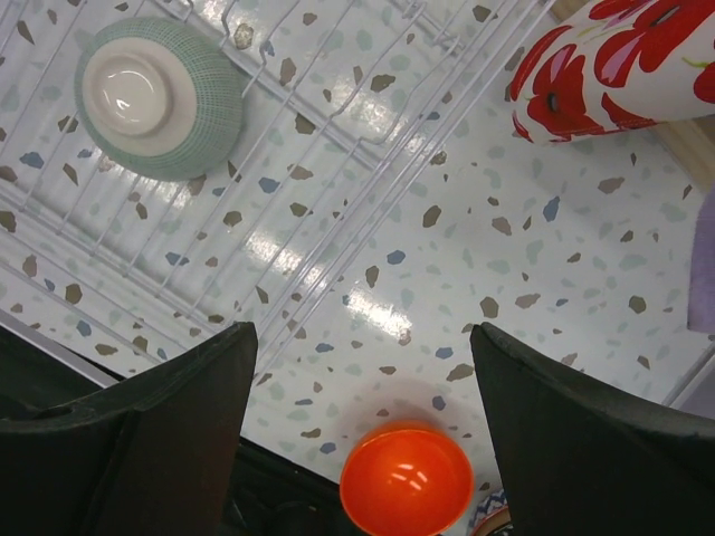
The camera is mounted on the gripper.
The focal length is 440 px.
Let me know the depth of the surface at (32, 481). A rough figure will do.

about 2 in

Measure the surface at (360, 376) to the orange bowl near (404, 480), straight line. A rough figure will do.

about 4 in

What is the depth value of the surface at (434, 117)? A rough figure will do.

about 14 in

